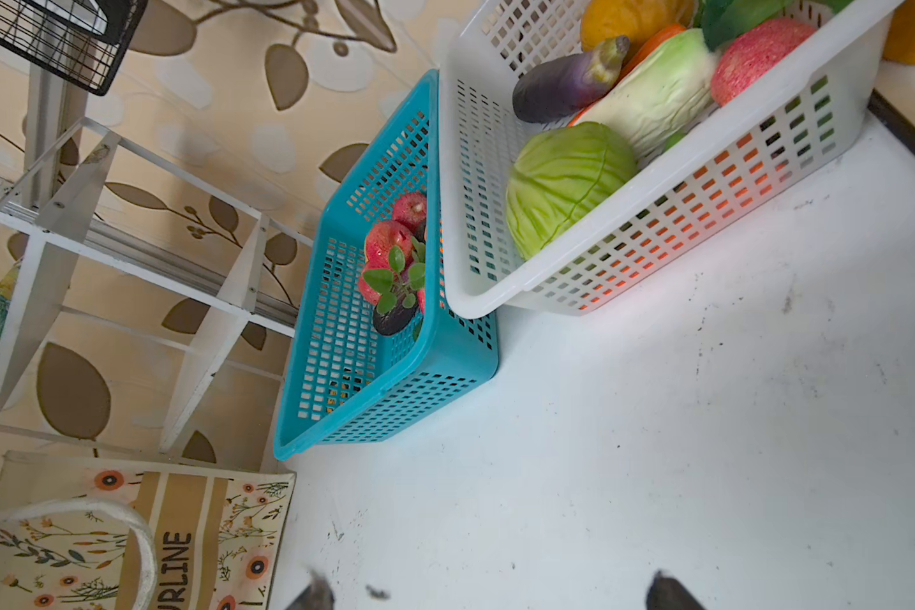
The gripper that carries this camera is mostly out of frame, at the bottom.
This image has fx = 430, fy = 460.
| fingertip-to-teal basket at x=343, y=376 distance | 44.9 cm. |
